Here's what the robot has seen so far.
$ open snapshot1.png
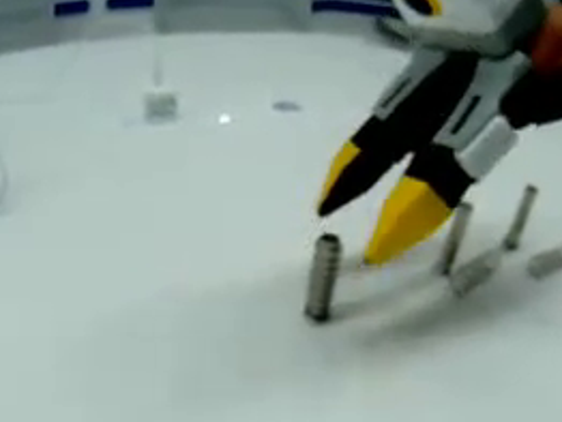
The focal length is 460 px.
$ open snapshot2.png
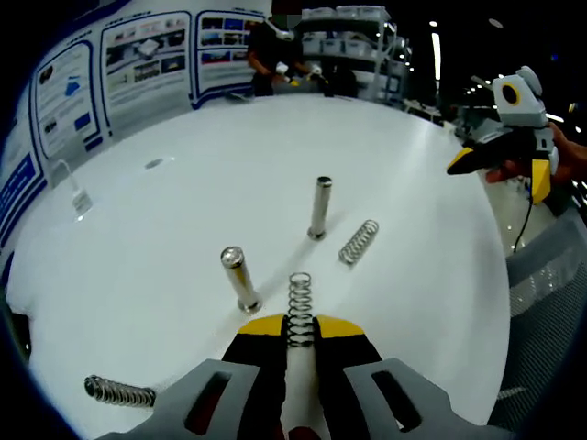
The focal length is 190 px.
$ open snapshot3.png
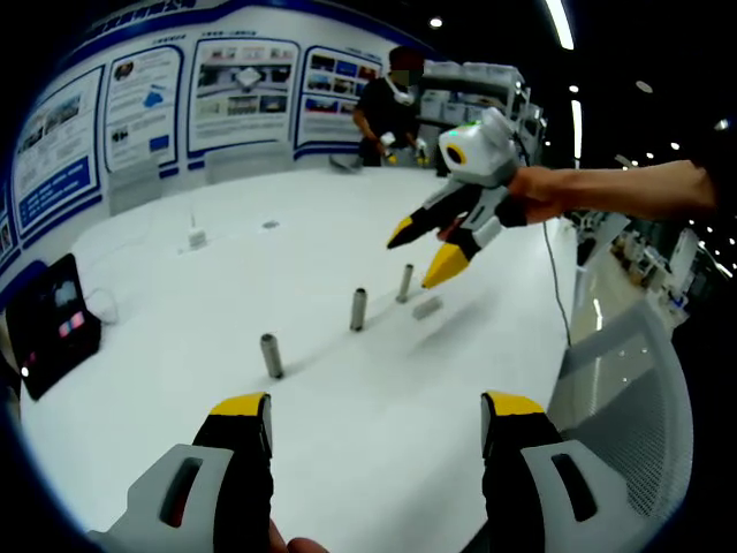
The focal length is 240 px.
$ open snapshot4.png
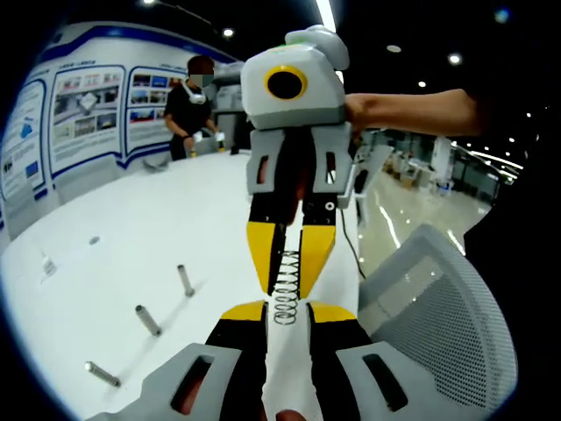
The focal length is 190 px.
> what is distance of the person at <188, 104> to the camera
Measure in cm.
110.6
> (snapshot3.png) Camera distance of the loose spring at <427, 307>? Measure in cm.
32.7
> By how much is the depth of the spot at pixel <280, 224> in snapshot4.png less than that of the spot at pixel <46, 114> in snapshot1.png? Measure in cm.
40.6
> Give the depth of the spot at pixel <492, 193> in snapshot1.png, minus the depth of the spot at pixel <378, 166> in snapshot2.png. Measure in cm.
13.9
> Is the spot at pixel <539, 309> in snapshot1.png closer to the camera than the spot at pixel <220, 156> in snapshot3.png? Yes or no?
Yes
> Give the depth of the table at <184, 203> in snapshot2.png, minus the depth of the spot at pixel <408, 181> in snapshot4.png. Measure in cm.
-425.0
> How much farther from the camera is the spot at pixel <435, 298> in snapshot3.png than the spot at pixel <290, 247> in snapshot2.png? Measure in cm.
17.2
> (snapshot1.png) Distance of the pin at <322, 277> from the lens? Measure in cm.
24.7
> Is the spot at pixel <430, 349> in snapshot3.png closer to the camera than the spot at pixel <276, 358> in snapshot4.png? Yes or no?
No
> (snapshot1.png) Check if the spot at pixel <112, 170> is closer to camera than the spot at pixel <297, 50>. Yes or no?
Yes
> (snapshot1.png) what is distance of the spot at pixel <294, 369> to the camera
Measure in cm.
23.4
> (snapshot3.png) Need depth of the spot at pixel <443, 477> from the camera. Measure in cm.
15.3
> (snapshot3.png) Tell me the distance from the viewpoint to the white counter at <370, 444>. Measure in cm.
17.8
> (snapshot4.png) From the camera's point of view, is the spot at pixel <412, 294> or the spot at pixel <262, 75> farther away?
spot at pixel <412, 294>
